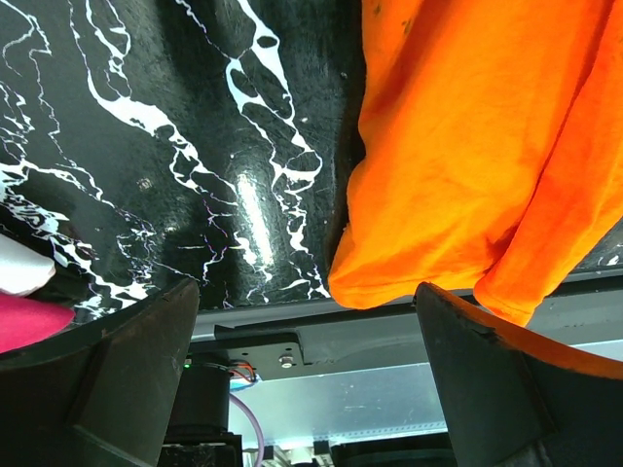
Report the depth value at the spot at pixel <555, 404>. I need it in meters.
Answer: 0.068 meters.
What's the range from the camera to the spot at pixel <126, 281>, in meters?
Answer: 0.258 meters.
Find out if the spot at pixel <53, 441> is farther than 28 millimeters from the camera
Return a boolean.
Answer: True
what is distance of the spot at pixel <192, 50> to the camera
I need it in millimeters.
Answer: 143 millimeters.
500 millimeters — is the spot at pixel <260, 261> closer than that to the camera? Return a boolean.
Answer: True
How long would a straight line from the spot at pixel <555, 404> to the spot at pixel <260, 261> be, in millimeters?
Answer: 202 millimeters.
